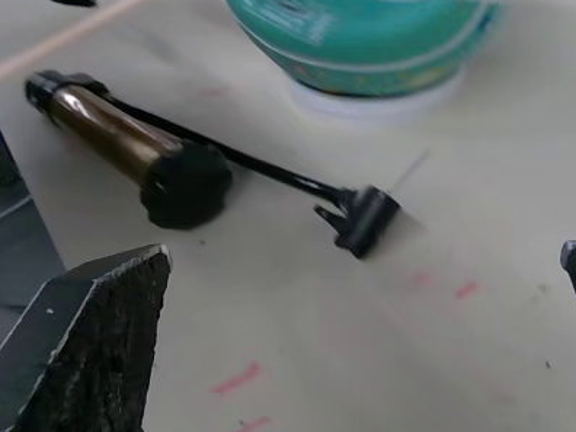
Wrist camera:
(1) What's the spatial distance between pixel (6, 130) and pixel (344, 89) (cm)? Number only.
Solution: 23.0
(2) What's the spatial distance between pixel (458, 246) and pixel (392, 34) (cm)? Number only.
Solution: 11.0
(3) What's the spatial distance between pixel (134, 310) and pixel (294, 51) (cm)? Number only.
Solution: 24.4
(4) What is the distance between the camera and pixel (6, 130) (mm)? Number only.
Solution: 391
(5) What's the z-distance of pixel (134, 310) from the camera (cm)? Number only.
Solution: 8.7
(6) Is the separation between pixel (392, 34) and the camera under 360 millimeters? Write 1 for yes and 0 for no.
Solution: 1
